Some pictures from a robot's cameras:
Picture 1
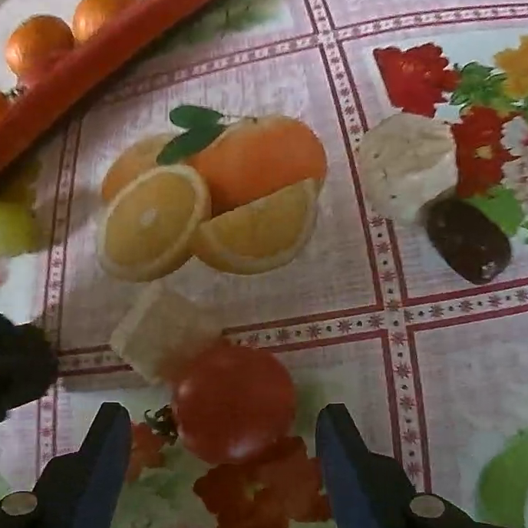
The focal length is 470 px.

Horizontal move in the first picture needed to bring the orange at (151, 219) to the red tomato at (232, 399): right.
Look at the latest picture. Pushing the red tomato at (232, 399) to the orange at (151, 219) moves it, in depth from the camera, farther
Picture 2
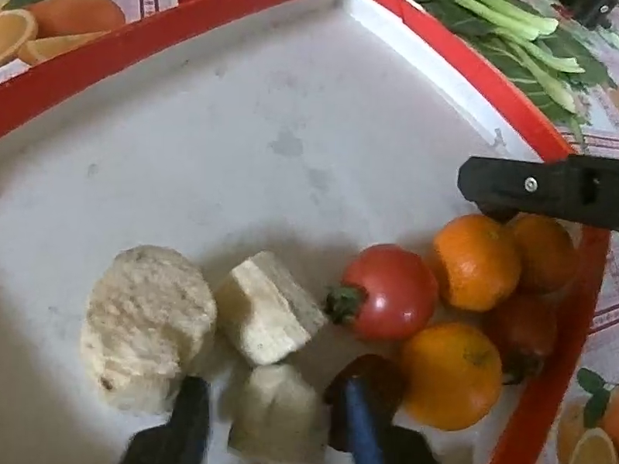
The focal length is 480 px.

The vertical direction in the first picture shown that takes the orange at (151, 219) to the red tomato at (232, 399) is down.
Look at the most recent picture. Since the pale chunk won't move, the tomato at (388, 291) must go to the left in the image to meet it.
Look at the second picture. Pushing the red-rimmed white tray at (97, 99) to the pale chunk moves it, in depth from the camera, closer
